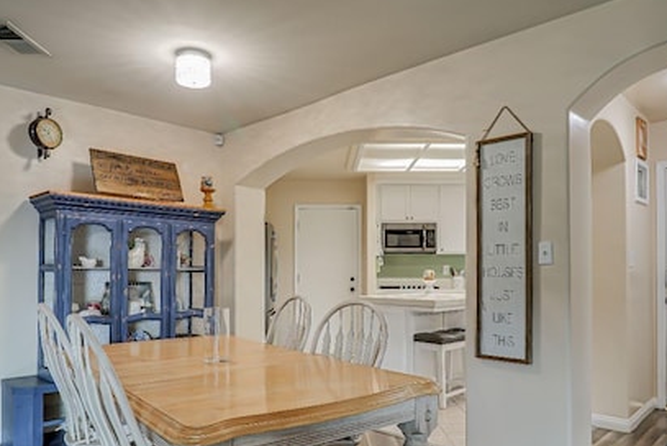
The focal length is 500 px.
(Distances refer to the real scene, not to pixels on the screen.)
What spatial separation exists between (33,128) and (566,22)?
3.37m

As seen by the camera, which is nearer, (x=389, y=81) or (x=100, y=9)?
(x=100, y=9)

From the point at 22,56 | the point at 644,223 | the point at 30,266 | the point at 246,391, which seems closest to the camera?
the point at 246,391

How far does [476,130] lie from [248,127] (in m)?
2.20

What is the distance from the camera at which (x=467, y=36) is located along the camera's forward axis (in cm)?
279

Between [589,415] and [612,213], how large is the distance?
5.37ft

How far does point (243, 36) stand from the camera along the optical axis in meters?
2.74

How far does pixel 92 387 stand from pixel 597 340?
3.51m

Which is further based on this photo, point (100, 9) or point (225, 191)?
point (225, 191)

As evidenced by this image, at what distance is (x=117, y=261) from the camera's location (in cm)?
356

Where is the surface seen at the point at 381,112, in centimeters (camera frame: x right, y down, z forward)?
(31, -72, 337)

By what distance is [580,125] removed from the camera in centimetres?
270

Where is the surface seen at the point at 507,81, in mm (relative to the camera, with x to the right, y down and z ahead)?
(932, -753, 2772)

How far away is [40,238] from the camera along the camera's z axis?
3.57 meters

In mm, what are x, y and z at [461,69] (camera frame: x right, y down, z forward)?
(734, -873, 2970)

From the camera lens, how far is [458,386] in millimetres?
4518

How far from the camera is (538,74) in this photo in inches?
105

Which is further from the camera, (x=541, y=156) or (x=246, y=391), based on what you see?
(x=541, y=156)

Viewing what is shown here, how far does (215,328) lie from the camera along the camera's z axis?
2215 millimetres

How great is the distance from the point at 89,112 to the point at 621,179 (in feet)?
13.2

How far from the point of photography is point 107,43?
9.13ft

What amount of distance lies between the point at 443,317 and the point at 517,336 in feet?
6.65

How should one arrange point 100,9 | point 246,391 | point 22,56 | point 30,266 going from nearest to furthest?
point 246,391 < point 100,9 < point 22,56 < point 30,266
